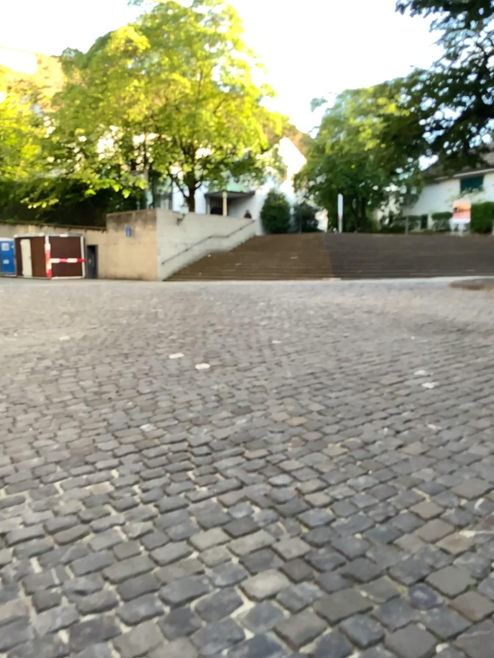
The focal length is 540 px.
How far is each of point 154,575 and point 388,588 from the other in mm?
885

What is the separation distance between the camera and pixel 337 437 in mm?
3453

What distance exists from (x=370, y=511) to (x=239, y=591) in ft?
2.74

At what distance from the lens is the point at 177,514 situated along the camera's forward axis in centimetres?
255

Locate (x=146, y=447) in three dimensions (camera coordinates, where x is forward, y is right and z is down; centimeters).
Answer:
(335, -62, 78)

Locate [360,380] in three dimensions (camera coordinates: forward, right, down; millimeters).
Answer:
(4672, 988, 508)

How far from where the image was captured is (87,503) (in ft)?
8.69

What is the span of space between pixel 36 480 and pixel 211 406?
1.47 m

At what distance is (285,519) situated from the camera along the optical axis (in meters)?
2.49

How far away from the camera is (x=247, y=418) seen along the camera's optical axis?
12.5 ft

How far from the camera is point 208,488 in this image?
2807 mm

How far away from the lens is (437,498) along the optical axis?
8.66 ft

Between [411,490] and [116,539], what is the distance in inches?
57.6

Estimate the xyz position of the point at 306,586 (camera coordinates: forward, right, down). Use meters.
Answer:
(2.01, 0.22, 0.99)

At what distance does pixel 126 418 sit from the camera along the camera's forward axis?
12.6 ft

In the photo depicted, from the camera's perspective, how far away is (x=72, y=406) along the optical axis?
162 inches

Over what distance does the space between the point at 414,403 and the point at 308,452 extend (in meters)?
1.17
